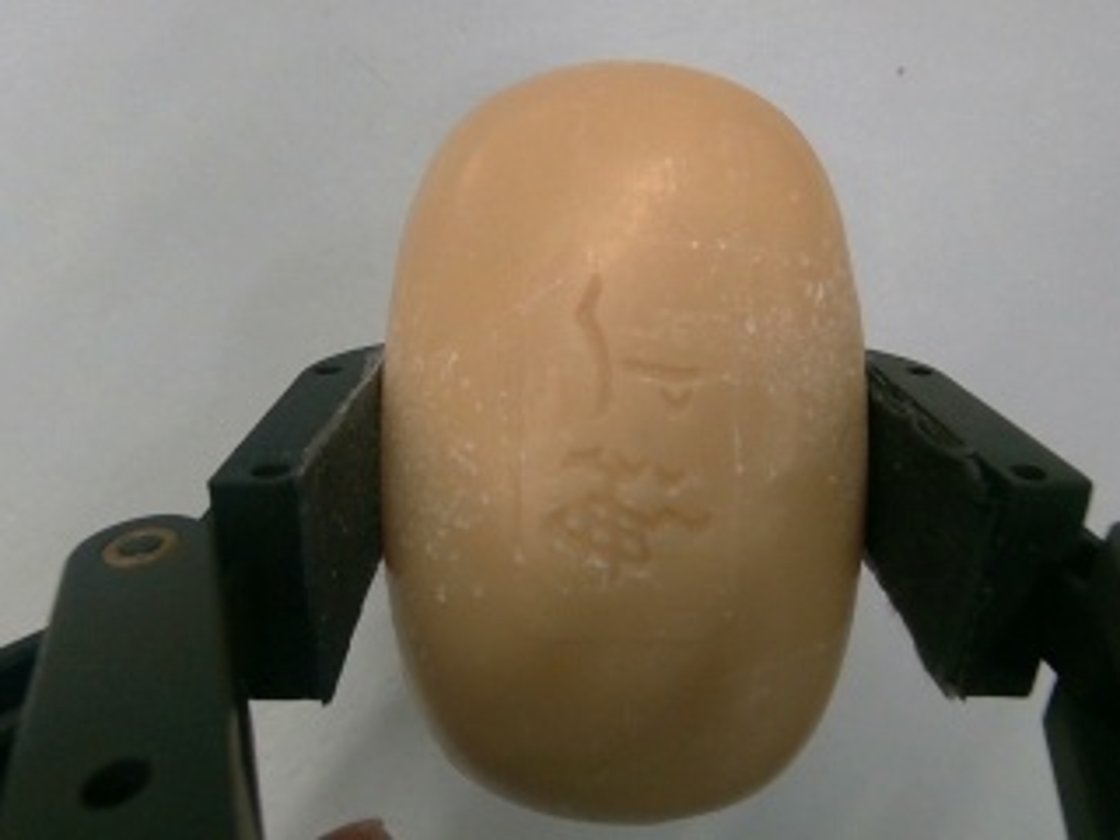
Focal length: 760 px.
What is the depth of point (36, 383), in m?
0.148
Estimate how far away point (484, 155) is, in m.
0.080
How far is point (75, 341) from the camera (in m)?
0.149
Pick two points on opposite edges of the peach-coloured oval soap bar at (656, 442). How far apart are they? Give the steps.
True size ≈ 5.3 cm
Edges: (383, 442), (862, 442)
Size in the image = 862 - 383 = 479 px
